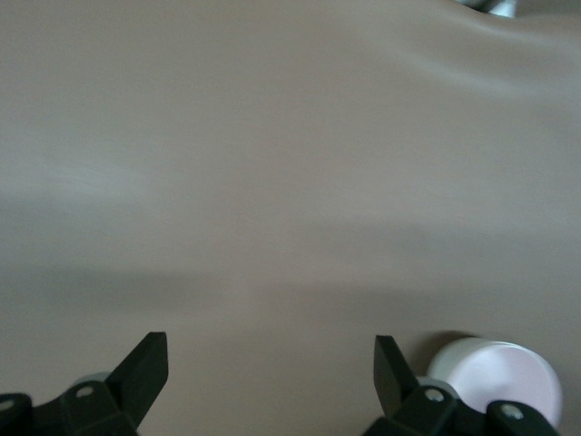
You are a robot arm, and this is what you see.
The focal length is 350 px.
What's the distance to the spot at (16,270) from the camera position?
1. 0.33 m
2. 0.21 m
1
What distance separates the pink bowl at (499,377) from the camera?
1. 0.36 m
2. 0.54 m
1
Tell me the distance from the viewpoint to the spot at (337,113).
1. 0.17 m
2. 0.36 m
2
